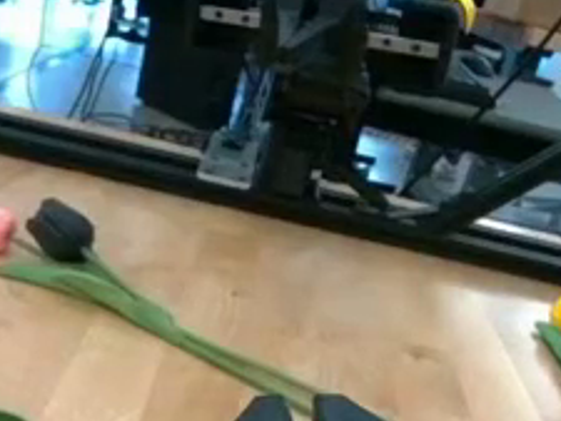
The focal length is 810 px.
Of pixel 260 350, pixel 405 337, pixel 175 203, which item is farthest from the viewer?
pixel 175 203

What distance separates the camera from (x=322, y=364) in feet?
1.677

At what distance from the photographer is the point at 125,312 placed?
505 mm

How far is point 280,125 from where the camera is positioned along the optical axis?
2.432 ft

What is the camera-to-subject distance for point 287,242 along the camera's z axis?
28.13 inches

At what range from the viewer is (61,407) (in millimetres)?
392

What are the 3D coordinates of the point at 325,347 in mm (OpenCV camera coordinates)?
(29, 92, 536)

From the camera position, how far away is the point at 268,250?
2.236ft

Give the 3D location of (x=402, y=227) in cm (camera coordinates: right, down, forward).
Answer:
(11.5, 1.9, 78.3)

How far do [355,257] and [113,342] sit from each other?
30.4 centimetres

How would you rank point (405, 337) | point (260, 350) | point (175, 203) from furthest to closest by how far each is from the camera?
point (175, 203), point (405, 337), point (260, 350)

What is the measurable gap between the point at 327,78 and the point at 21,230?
24.7 cm

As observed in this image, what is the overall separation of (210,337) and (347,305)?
14.2 cm

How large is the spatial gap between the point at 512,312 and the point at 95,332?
1.218 ft

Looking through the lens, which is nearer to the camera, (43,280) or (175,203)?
(43,280)

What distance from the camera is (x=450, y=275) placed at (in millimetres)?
741

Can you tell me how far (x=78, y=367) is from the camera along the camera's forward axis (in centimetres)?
43.3

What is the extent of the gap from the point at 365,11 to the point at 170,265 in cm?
22.5

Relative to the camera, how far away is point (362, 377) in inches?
19.93

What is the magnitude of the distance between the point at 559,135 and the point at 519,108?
0.127 m

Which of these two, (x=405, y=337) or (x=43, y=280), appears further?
(x=405, y=337)

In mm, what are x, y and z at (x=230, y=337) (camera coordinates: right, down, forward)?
(-33, 82, 513)
